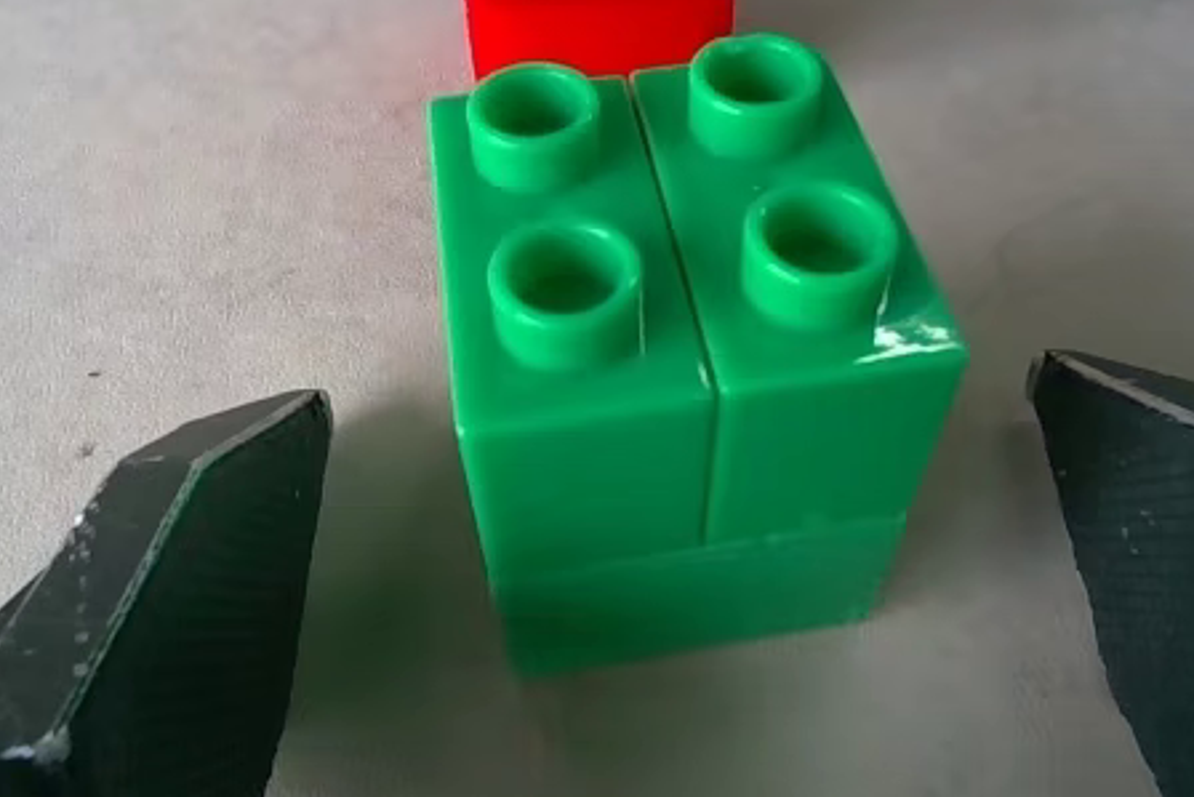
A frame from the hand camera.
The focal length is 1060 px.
Query: Please tell me how long the green cube located at (827,323) is. In centimeters, please. A rough figure will do. Just the number.
Result: 4
